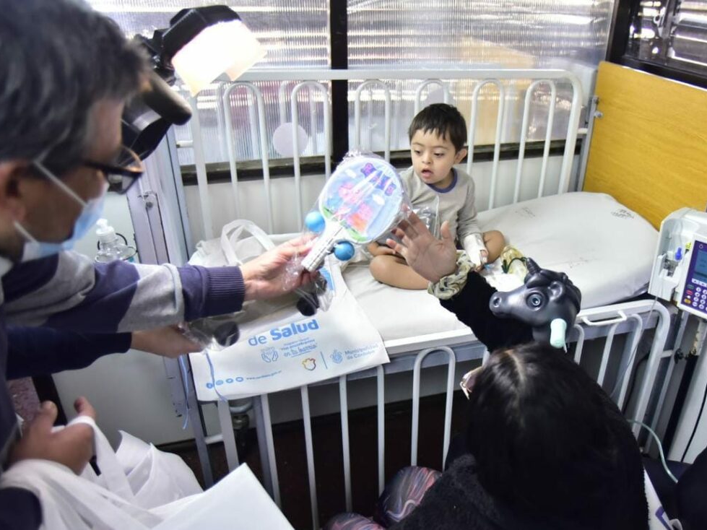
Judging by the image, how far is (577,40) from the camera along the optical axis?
6.75 ft

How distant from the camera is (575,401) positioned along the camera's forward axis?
707 millimetres

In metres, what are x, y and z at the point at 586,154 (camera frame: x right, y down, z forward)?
(0.90, -0.43, 2.14)

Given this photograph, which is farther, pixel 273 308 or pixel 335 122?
pixel 335 122

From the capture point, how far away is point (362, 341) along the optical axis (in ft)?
4.44

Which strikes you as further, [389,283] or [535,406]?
[389,283]

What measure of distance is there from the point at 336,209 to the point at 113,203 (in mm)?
900

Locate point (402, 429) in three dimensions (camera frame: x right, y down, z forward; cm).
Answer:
(19, 63, 213)

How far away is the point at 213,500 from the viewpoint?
1010mm

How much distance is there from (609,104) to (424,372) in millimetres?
1186

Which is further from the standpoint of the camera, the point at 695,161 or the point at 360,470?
the point at 360,470

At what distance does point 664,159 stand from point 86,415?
5.78ft

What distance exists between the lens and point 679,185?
1.71 metres

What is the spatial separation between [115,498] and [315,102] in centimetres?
139

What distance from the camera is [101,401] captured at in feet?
6.04

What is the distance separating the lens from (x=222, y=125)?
1.81 meters

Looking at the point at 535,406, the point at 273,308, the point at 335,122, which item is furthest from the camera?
the point at 335,122

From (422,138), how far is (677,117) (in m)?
0.77

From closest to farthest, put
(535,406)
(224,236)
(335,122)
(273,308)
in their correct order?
(535,406) → (273,308) → (224,236) → (335,122)

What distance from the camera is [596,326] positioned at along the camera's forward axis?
56.4 inches

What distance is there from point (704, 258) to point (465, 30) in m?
1.10

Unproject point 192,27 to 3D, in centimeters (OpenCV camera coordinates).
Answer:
(-25, -37, 87)

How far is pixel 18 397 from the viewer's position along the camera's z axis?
1.50 meters
